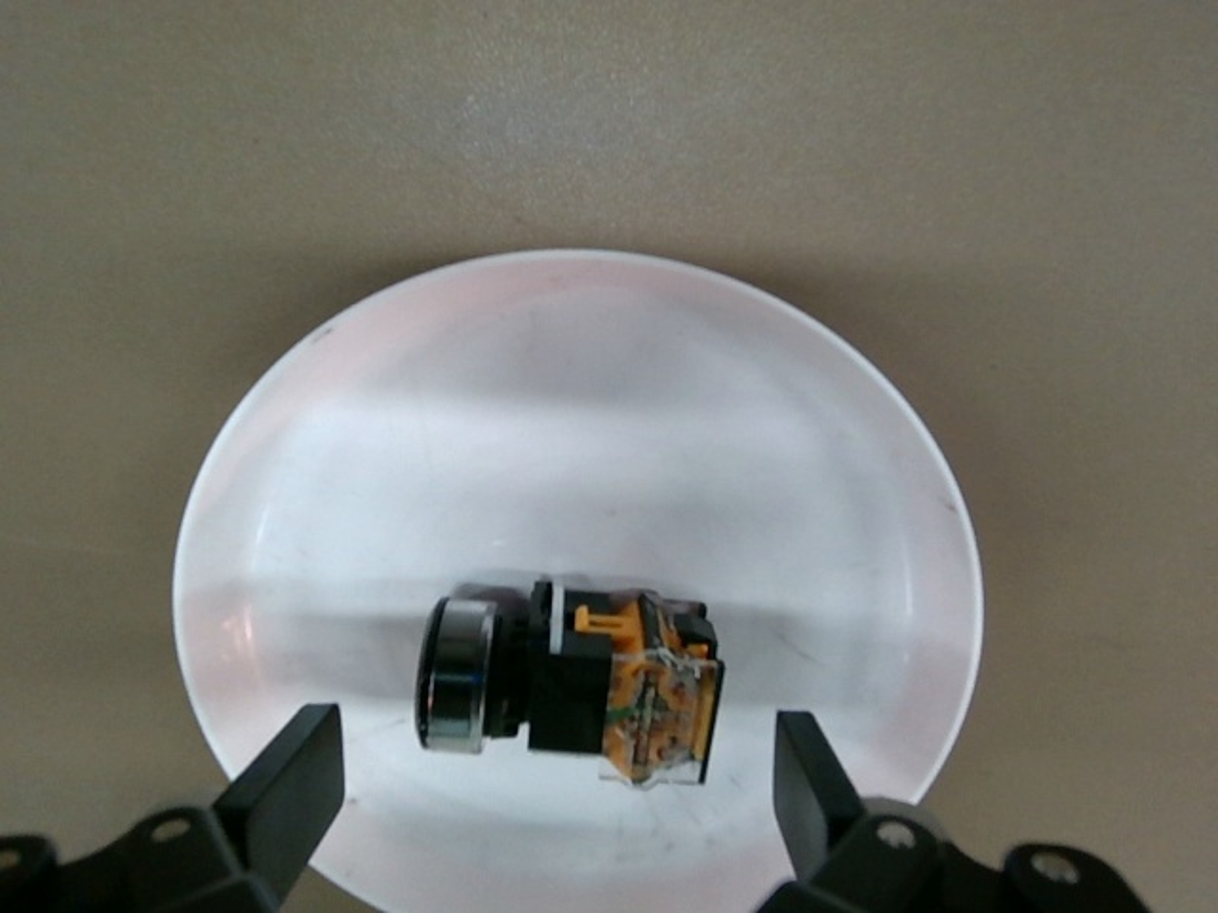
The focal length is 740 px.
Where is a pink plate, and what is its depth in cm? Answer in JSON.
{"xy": [571, 438], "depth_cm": 17.2}
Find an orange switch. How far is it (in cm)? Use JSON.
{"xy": [571, 689], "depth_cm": 15.9}
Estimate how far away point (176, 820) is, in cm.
10.6
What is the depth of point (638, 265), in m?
0.146
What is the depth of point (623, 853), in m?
0.206
